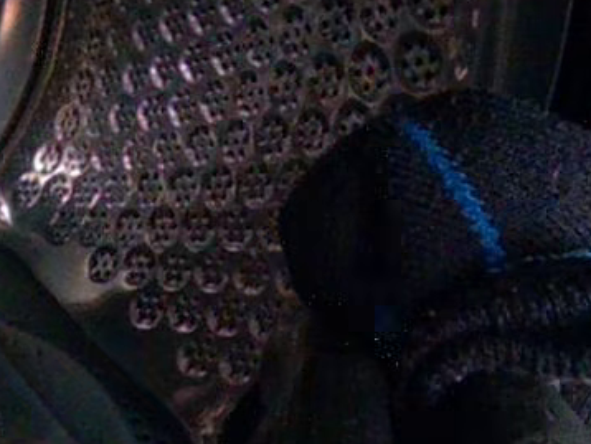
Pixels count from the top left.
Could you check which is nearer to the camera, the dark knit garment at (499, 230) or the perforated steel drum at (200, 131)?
Going with the dark knit garment.
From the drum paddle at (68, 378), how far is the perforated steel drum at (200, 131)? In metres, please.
I get 0.162 m.
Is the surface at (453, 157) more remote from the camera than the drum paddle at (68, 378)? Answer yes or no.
no
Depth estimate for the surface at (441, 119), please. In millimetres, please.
I'd estimate 80 mm.
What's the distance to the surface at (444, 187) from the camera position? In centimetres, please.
It's about 7.4 cm away.
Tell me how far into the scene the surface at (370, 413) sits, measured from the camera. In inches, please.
Looks like 2.5 in.
